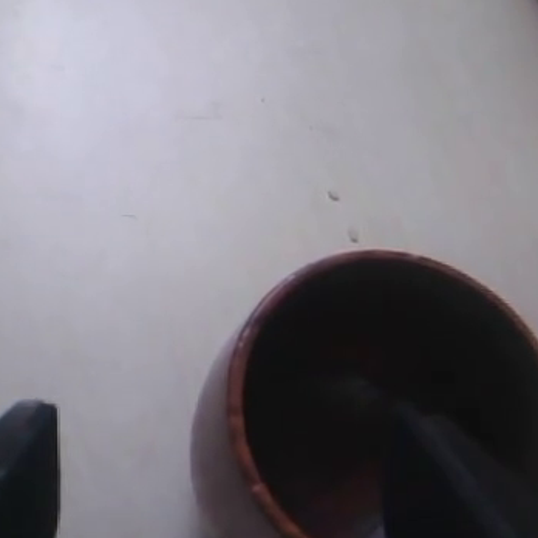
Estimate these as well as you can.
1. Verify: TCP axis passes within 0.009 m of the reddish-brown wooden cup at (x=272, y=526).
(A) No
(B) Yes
A
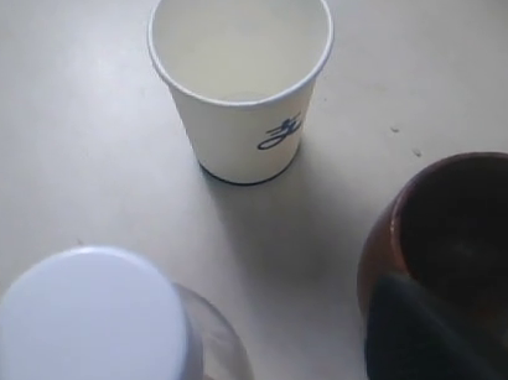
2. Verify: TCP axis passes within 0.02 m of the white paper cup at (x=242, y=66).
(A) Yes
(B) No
B
